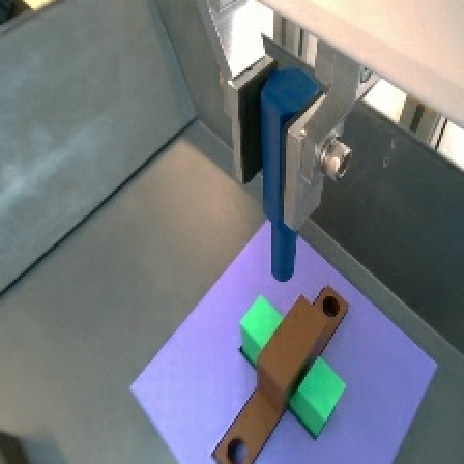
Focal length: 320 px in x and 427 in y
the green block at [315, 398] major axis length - 5.8 centimetres
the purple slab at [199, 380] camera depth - 33.5 centimetres
